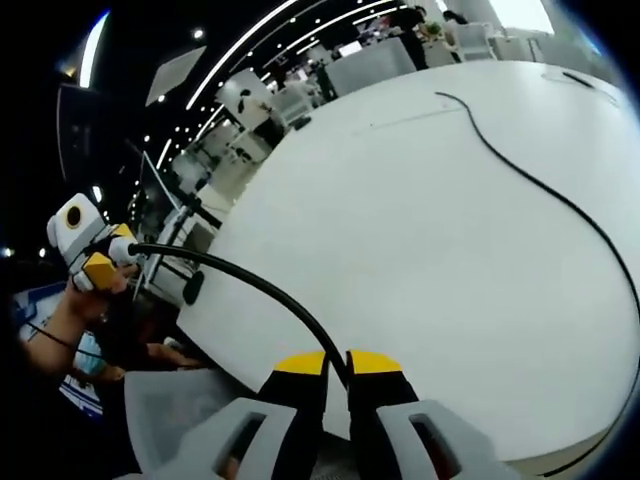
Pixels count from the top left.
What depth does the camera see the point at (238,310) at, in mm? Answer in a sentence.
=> The range from the camera to the point at (238,310) is 337 millimetres.
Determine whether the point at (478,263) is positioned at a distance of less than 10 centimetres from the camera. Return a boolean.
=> False
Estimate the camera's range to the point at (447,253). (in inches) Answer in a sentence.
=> The camera is separated from the point at (447,253) by 8 inches.
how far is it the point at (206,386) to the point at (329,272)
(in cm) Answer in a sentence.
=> The vector from the point at (206,386) to the point at (329,272) has a length of 29 centimetres.
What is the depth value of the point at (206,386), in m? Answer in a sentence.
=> The estimated depth of the point at (206,386) from the camera is 0.25 metres.
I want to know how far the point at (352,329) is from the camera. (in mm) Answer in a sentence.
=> Seen from the camera, the point at (352,329) lies at a depth of 210 millimetres.
